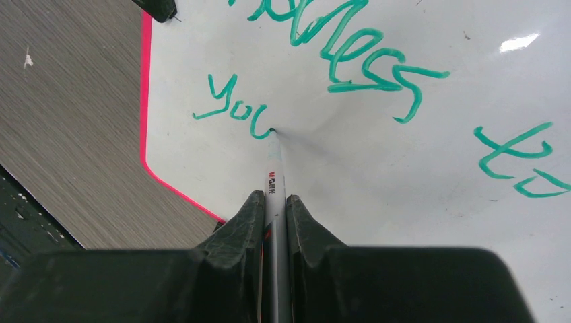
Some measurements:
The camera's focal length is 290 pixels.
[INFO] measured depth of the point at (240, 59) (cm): 15.8
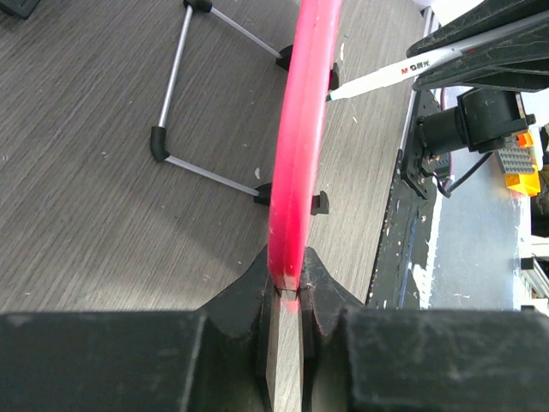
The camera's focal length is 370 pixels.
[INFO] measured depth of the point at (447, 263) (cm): 56.4
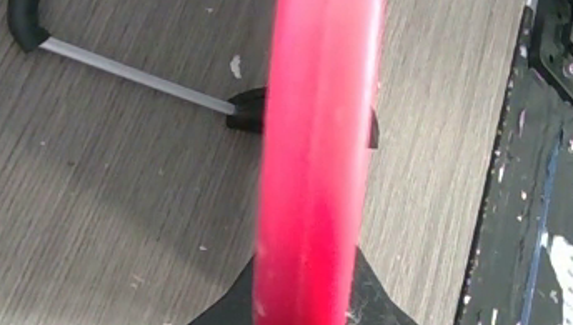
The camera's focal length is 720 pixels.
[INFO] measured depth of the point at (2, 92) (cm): 25.5
